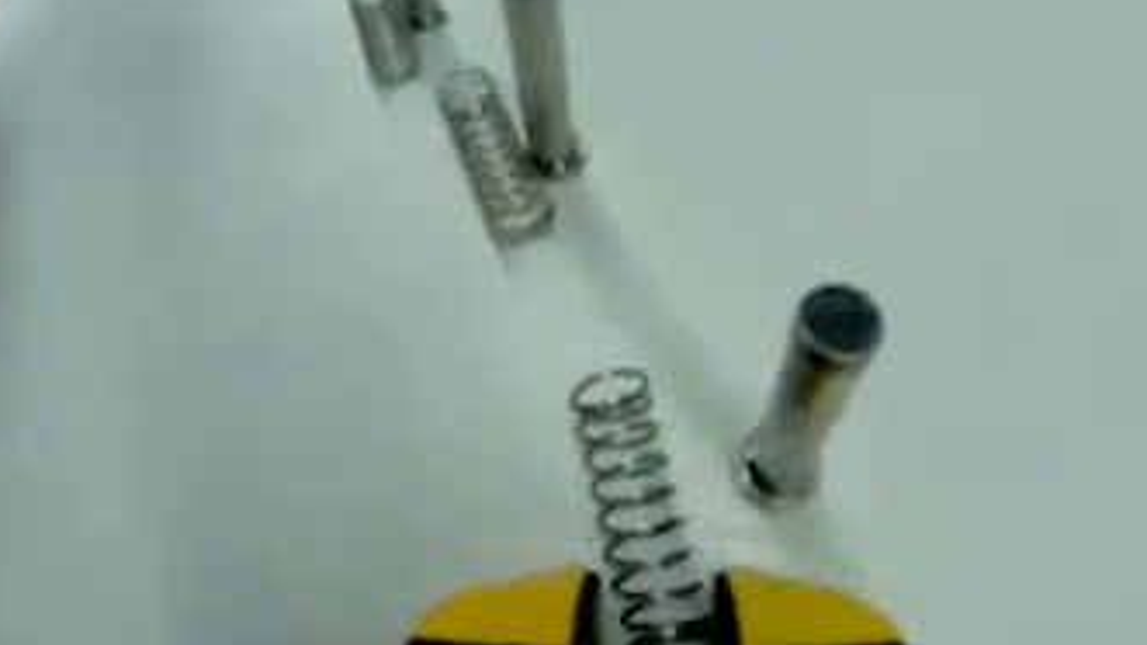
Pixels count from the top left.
Hey, how wide's the spring? Answer: 1.6cm
Depth of the metal pin from the viewer? Answer: 9.6cm
At what distance from the camera does the spring appear? Answer: 13.5cm
Let me check the distance from the spring at (625,469) to the metal pin at (805,386). Answer: 5.4cm
